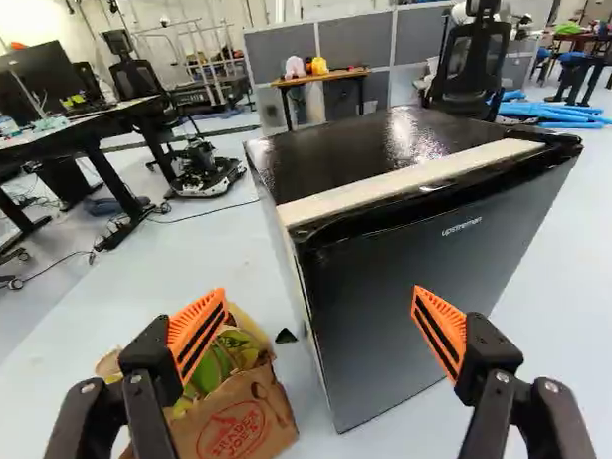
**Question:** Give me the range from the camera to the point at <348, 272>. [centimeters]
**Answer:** 29.5 centimeters

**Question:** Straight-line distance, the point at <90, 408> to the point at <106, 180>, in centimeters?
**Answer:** 198.2 centimeters

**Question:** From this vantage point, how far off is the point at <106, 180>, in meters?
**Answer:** 1.614 meters

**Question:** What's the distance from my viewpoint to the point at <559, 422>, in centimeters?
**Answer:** 7.7 centimeters

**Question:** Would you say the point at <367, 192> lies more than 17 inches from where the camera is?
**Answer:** No

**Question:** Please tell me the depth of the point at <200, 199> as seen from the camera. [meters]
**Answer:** 2.128 meters

